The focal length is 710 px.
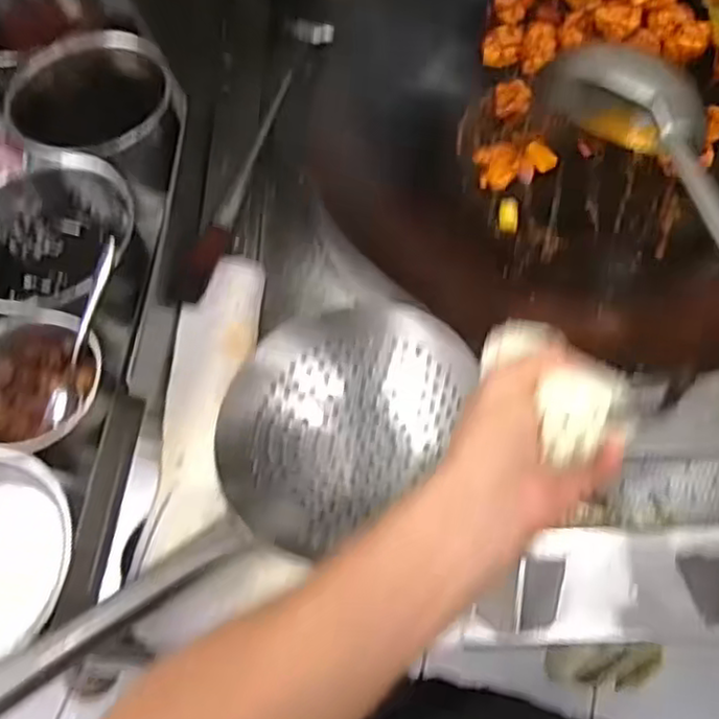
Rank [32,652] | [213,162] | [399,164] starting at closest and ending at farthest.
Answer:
[32,652]
[399,164]
[213,162]

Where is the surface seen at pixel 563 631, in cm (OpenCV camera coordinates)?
(16.0, 21.1, 54.6)

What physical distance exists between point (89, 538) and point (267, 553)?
0.153 metres

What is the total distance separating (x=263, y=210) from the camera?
2.478ft

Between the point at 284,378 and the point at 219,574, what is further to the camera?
the point at 284,378

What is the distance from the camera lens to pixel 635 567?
1.818 ft

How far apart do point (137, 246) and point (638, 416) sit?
499mm

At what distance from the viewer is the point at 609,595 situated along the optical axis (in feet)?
1.809

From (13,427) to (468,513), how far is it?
44.3 centimetres

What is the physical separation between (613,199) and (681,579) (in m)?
0.321

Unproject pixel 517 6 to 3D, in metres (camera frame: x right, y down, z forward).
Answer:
(0.137, -0.303, 0.589)

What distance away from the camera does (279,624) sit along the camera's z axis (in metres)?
0.362

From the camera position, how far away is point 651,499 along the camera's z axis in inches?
24.54

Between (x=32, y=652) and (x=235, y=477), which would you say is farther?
(x=235, y=477)

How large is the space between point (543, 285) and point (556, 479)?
24.0 cm

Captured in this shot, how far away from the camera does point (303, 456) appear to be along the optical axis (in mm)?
654

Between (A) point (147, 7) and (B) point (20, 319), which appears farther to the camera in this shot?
(A) point (147, 7)

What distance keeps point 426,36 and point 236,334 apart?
12.41 inches

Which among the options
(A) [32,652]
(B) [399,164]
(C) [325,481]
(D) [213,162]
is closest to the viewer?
(A) [32,652]

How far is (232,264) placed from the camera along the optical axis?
2.291ft

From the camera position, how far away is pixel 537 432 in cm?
37.3

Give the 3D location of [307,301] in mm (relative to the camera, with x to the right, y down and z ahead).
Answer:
(-51, -61, 741)

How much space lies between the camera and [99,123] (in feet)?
2.369
